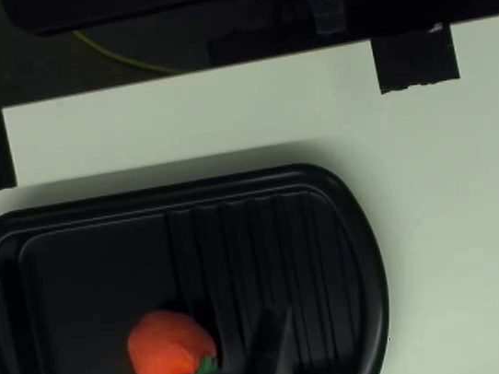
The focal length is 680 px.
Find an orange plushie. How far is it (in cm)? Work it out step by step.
Pixel: (170, 343)
Edges: (135, 371), (201, 328)
Apparent size = √((201 - 135)² + (371 - 328)²) = 79 px
Physical size ≈ 4.5 cm
Distance from the camera = focal length · physical size / apparent size = 680 · 4.5 / 79 = 38.7 cm
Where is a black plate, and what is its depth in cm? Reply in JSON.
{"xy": [214, 248], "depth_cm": 42.6}
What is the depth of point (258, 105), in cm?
42.2
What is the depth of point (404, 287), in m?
0.431
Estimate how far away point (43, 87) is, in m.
1.217
